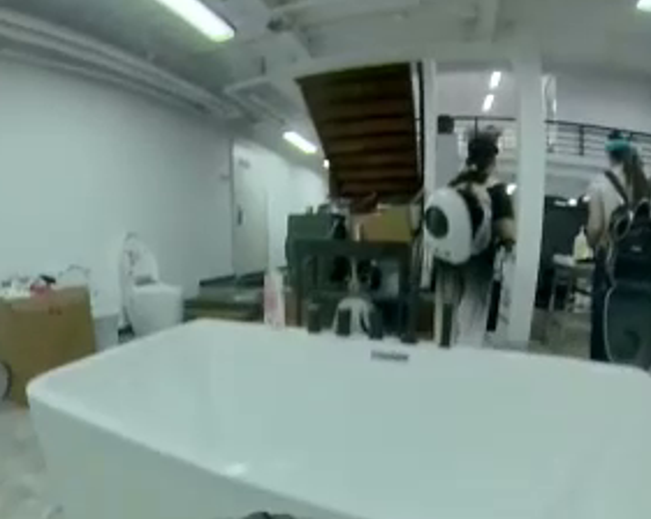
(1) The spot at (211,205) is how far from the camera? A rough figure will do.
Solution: About 4.91 m from the camera.
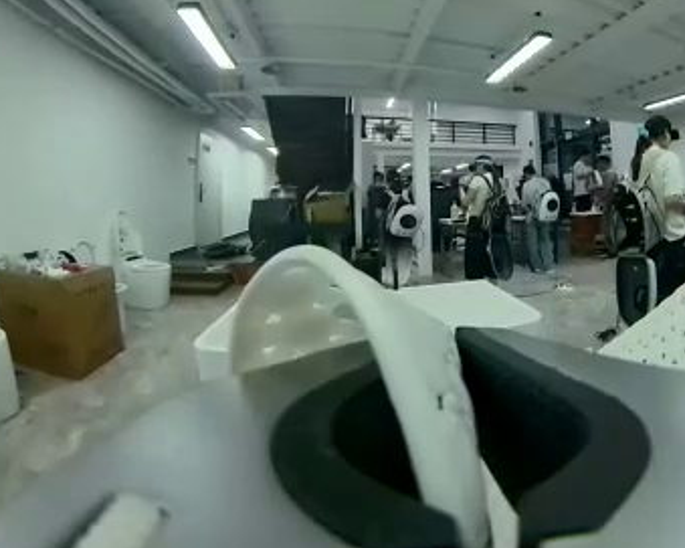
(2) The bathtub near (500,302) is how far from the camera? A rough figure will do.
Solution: About 1.52 m from the camera.
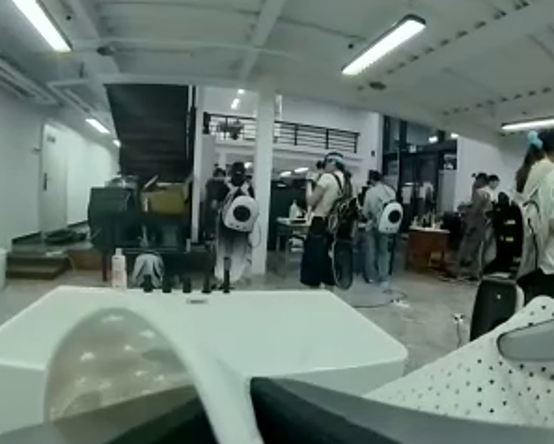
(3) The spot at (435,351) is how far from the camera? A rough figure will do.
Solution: About 2.10 m from the camera.
